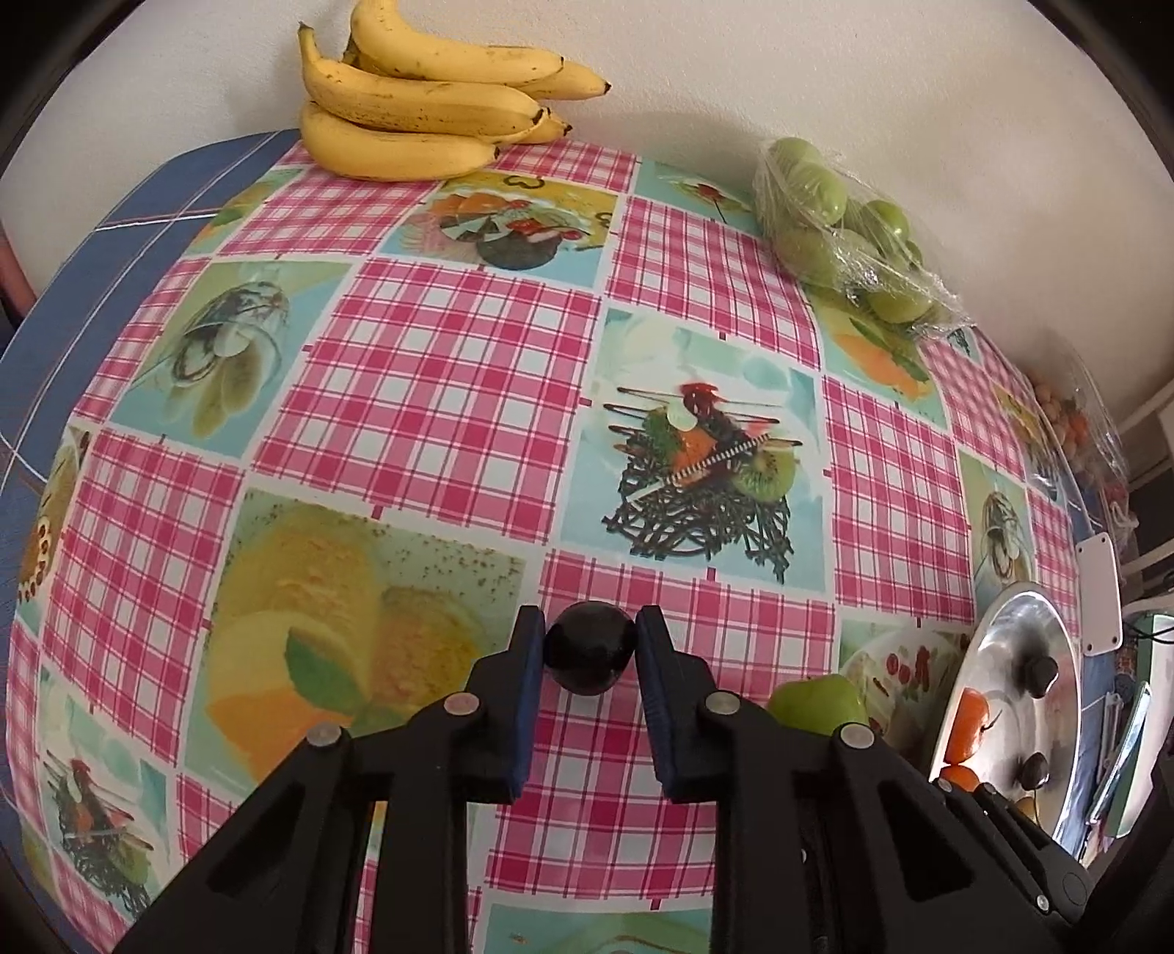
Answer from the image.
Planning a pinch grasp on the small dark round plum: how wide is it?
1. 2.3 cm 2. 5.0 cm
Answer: 1
